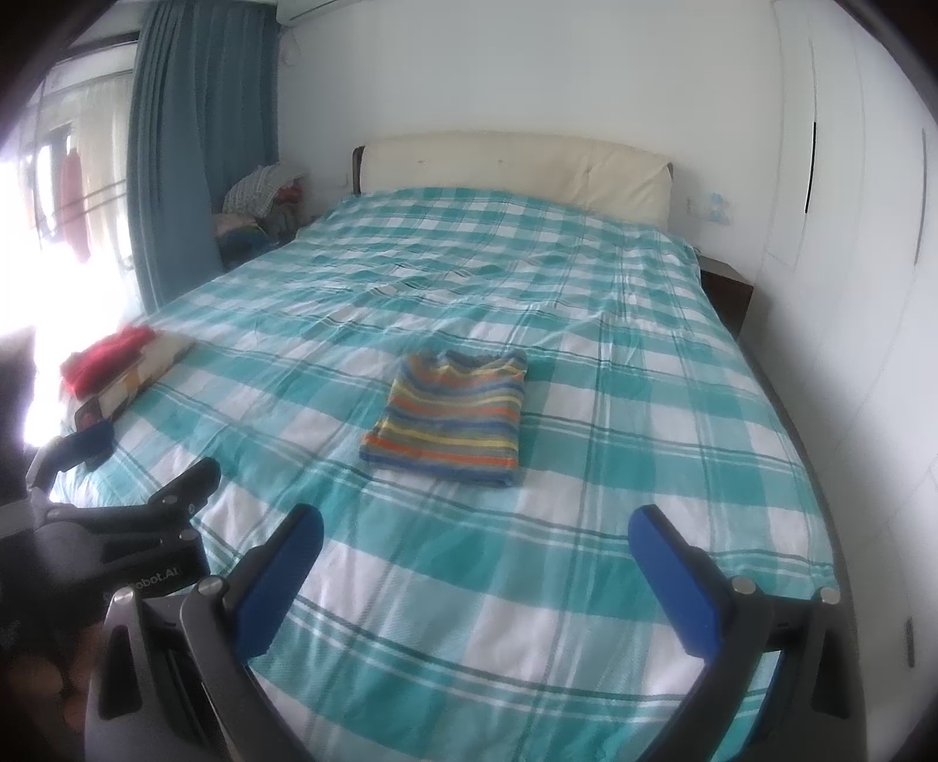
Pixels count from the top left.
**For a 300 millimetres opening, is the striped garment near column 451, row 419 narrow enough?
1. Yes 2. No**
1

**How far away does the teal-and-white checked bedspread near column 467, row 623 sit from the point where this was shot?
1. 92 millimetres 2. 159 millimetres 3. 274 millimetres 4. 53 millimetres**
3

